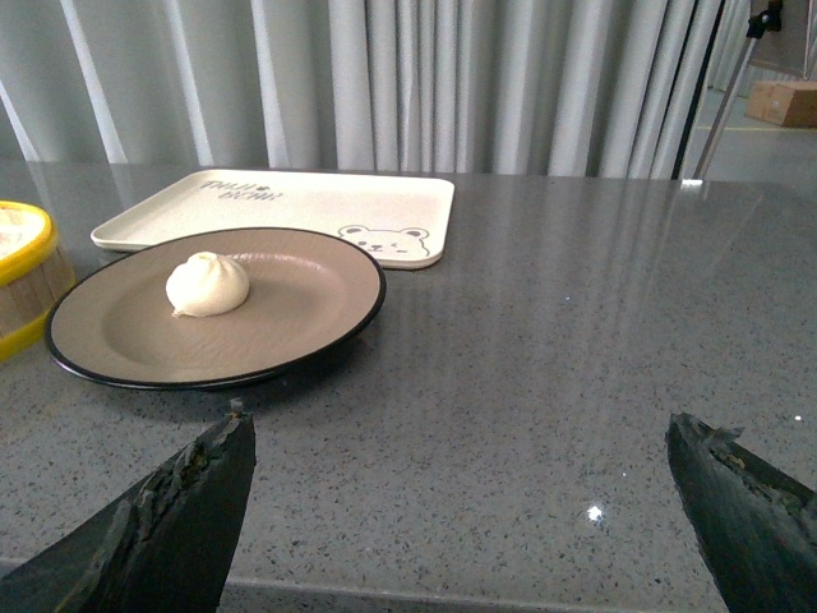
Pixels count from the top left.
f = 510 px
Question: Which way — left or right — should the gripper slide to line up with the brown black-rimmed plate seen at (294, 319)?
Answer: Left

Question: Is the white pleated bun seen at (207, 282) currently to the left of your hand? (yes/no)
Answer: Yes

